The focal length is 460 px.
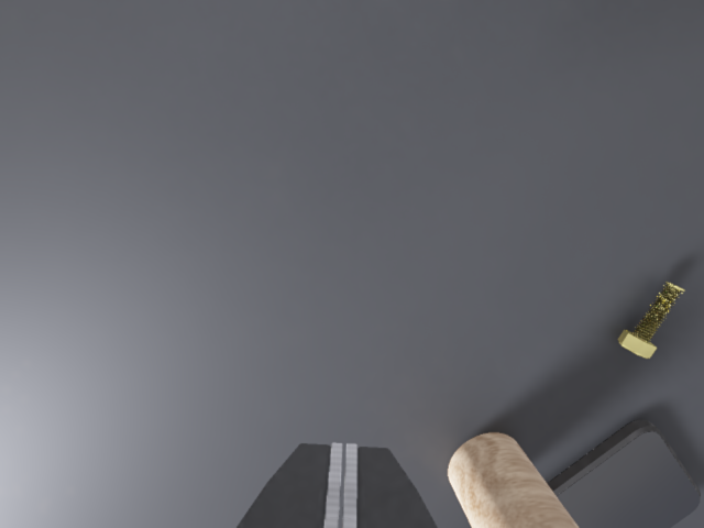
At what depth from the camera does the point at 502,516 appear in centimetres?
17.9

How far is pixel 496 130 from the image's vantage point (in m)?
0.171

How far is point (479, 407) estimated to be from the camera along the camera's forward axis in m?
0.212

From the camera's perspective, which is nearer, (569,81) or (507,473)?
(569,81)

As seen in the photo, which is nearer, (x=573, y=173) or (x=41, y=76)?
(x=41, y=76)

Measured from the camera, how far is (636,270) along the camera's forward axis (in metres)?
0.202

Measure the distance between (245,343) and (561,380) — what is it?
0.144 meters

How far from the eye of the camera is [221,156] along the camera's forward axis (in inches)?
6.22

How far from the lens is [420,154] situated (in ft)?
0.555

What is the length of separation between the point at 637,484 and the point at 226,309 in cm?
22.2

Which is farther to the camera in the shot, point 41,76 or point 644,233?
point 644,233

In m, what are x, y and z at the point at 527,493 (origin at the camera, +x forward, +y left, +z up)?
(0.183, -0.069, -0.091)

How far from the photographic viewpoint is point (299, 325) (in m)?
0.183

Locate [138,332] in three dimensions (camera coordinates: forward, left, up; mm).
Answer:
(173, 80, -26)

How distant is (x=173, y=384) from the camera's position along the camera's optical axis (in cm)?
18.2

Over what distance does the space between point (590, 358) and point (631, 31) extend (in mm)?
135

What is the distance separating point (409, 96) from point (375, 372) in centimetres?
11.0
